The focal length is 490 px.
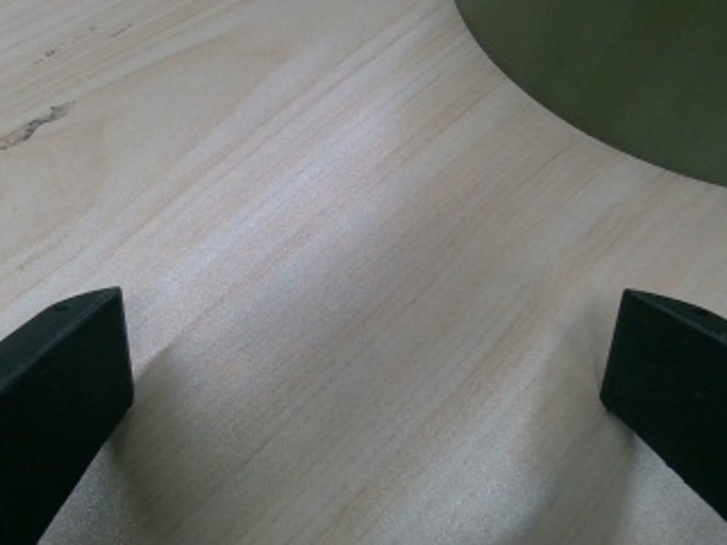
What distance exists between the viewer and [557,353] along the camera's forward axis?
0.348ft

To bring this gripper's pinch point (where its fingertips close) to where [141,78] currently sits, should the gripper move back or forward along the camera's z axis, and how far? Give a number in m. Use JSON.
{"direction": "forward", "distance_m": 0.018}

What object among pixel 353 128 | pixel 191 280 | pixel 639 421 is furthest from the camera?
pixel 353 128

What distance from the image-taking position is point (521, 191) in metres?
0.124

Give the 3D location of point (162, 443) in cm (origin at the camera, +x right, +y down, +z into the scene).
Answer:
(-3.9, 3.3, 9.1)

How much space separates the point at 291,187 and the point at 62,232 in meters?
0.055

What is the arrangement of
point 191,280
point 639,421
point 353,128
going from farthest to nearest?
point 353,128
point 191,280
point 639,421

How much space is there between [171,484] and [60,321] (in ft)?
0.130

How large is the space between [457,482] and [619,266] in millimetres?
62

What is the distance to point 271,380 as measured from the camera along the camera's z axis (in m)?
0.098

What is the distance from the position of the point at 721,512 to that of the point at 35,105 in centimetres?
16.6

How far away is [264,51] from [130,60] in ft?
0.125

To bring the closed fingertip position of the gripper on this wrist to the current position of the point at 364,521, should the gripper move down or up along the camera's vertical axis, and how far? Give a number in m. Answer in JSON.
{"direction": "down", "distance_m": 0.037}

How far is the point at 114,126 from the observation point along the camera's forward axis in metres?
0.124

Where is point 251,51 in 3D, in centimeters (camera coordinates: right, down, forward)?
(-3.3, -6.4, 14.0)

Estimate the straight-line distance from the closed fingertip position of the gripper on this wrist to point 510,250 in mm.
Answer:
36

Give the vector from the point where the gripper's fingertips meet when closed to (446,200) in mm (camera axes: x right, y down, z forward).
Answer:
(20, -25, 7)

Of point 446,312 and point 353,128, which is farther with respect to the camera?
point 353,128

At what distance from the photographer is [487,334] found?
0.107m

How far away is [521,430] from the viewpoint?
98 mm

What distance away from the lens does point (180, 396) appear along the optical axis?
95mm

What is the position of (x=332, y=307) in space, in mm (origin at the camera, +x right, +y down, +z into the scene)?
(-7, 8, 106)

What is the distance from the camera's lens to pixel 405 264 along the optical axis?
112 mm

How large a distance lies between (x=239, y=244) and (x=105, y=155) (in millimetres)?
44

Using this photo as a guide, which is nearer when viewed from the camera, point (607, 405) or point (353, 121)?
point (607, 405)

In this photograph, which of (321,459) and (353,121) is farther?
(353,121)

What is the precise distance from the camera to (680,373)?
0.076 meters
